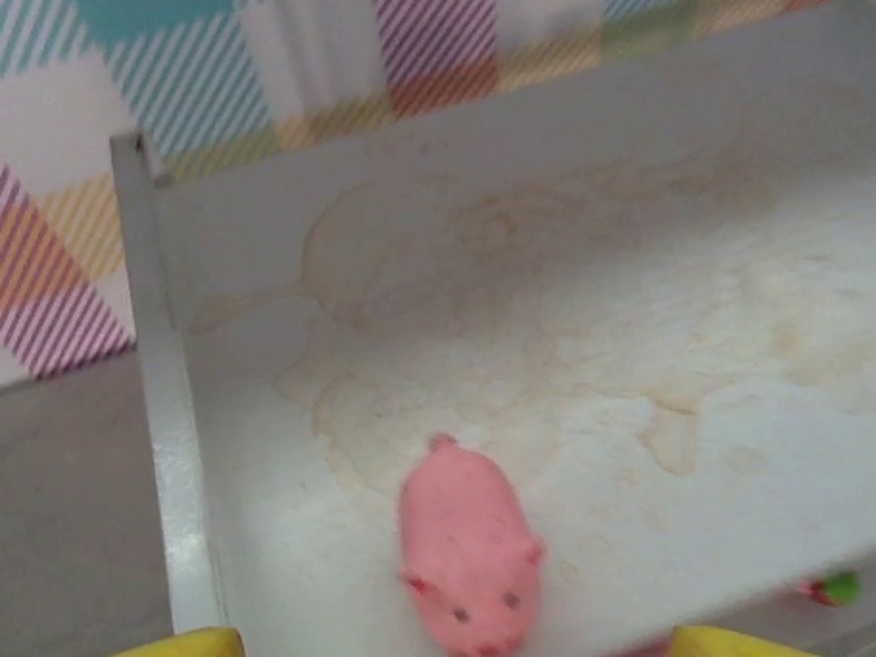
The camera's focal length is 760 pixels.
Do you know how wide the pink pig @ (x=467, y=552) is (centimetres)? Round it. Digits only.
3

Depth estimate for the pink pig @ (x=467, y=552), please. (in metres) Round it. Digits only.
0.16

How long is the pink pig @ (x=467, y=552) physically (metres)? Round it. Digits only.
0.05

